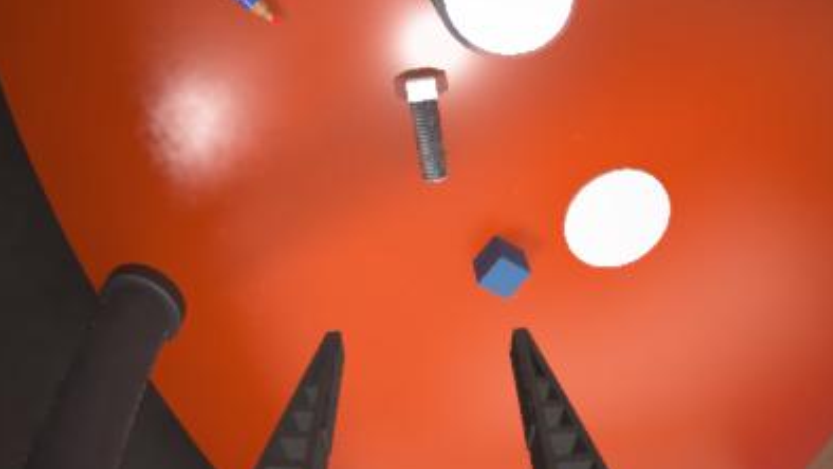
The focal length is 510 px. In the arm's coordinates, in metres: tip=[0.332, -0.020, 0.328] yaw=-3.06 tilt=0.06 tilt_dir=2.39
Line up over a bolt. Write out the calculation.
Bolt: at (426, 117)
Going straight down, the gripper lands at: (410, 102)
Offset right in the image ≈ 0.010 m
Offset up in the image ≈ -0.004 m
Image right, in the arm's axes = (cos(yaw), sin(yaw)) = (cos(-3.06), sin(-3.06)) = (-0.997, -0.082)
Image up, in the arm's axes = (-sin(yaw), cos(yaw)) = (0.082, -0.997)
Move = offset right × image right + offset up × image up = 0.010 × (-0.997, -0.082) + (-0.004) × (0.082, -0.997) = (-0.010, 0.003) m
Goal = tip + move = (0.332, -0.020) + (-0.010, 0.003) = (0.322, -0.017) m
Length of the move = √((-0.010)² + 0.003²) = 0.010 m
Lined up already (within 0.02 m)? 0.010 < 0.02, so yes
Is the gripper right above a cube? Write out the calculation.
Cube: at (502, 267)
Going straight down, the gripper lands at: (410, 102)
Offset right in the image ≈ 0.070 m
Offset up in the image ≈ -0.127 m
Image right, in the arm's axes = (cos(yaw), sin(yaw)) = (cos(-3.06), sin(-3.06)) = (-0.997, -0.082)
Image up, in the arm's axes = (-sin(yaw), cos(yaw)) = (0.082, -0.997)
Move = offset right × image right + offset up × image up = 0.070 × (-0.997, -0.082) + (-0.127) × (0.082, -0.997) = (-0.080, 0.121) m
Goal = tip + move = (0.332, -0.020) + (-0.080, 0.121) = (0.252, 0.101) m
Length of the move = √((-0.080)² + 0.121²) = 0.145 m
Lined up (within 0.02 m)? 0.145 ≥ 0.02, so no
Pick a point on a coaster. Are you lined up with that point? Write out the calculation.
Coaster: at (616, 218)
Going straight down, the gripper lands at: (410, 102)
Offset right in the image ≈ 0.173 m
Offset up in the image ≈ -0.099 m
Image right, in the arm's axes = (cos(yaw), sin(yaw)) = (cos(-3.06), sin(-3.06)) = (-0.997, -0.082)
Image up, in the arm's axes = (-sin(yaw), cos(yaw)) = (0.082, -0.997)
Move = offset right × image right + offset up × image up = 0.173 × (-0.997, -0.082) + (-0.099) × (0.082, -0.997) = (-0.181, 0.085) m
Goal = tip + move = (0.332, -0.020) + (-0.181, 0.085) = (0.151, 0.065) m
Length of the move = √((-0.181)² + 0.085²) = 0.200 m
Lined up (within 0.02 m)? 0.200 ≥ 0.02, so no
